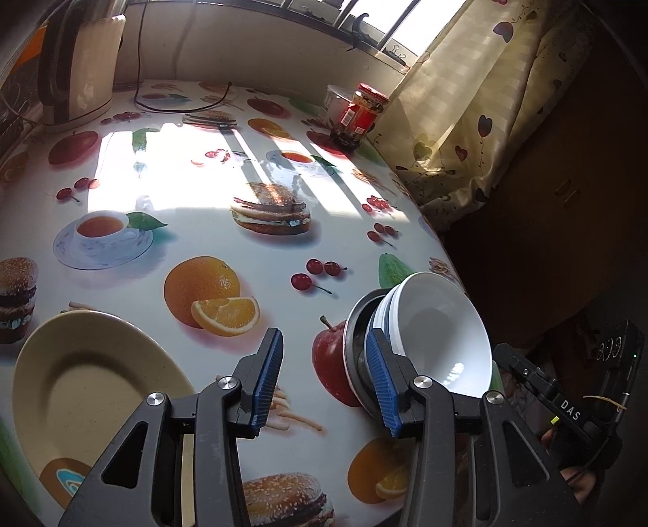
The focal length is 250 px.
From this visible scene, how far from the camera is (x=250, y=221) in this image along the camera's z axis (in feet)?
0.81

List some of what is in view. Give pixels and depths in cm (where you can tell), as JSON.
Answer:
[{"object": "metal bowl", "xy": [352, 345]}, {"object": "white bowl", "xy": [438, 328], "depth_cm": 18.8}, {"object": "red-lidded jar", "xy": [360, 115], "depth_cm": 39.1}]

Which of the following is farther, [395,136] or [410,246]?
[395,136]

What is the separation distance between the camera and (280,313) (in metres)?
0.21

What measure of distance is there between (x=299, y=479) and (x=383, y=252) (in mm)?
274

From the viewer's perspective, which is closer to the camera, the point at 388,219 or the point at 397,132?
the point at 388,219

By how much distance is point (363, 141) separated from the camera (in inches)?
21.06

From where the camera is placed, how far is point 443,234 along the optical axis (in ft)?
3.27

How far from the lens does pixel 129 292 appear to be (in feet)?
0.50

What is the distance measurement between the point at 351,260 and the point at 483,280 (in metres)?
0.91

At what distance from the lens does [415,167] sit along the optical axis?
1.939 ft

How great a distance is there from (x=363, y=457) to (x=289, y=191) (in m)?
0.30

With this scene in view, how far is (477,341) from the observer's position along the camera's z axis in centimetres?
17.9

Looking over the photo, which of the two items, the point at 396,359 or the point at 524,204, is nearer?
the point at 396,359

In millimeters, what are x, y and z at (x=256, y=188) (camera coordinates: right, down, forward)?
(-78, -99, 277)

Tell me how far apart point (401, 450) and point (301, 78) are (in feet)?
2.41

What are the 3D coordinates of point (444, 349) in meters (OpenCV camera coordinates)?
(0.104, 0.066, 0.186)

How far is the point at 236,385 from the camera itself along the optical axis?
75mm
